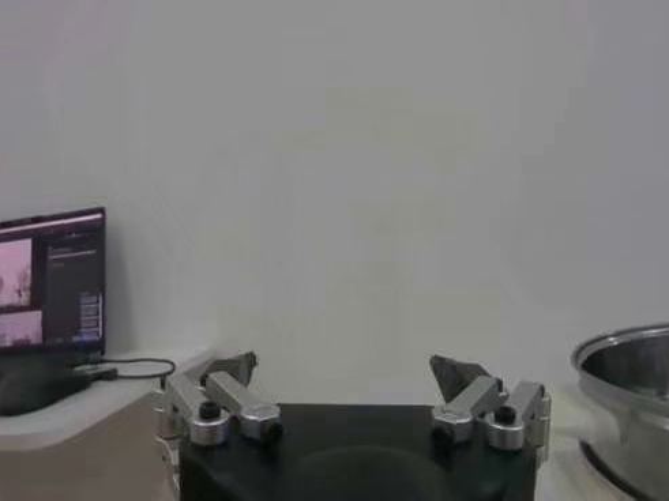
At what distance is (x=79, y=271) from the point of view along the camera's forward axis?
765 mm

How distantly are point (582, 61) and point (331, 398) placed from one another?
633 mm

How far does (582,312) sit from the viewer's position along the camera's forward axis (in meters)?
0.65

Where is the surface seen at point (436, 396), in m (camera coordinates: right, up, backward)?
(0.157, -0.225, -0.690)

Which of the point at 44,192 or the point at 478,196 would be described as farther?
the point at 44,192

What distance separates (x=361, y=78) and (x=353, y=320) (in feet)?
1.27

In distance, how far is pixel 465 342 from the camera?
68.1cm

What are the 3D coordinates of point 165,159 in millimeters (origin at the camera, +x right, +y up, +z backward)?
(-297, 159, -782)

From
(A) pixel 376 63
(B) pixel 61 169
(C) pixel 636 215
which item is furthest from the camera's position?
(B) pixel 61 169

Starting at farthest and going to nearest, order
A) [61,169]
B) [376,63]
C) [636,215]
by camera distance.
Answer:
1. [61,169]
2. [376,63]
3. [636,215]

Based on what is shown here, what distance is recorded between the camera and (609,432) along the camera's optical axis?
318 millimetres

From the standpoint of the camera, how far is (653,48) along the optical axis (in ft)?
2.08

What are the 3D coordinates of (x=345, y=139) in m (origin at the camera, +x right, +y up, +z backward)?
(0.017, 0.178, -0.721)

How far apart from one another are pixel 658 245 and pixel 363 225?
413 mm

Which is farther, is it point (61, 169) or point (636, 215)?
point (61, 169)

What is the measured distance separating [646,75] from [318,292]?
571 mm

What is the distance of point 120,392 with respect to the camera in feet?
1.74

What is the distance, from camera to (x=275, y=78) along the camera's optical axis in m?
0.75

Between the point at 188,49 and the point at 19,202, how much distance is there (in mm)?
437

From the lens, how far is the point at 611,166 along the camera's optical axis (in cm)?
63.9

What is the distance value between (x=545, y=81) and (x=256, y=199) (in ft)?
1.57

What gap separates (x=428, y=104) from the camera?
2.286ft

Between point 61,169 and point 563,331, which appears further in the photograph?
point 61,169
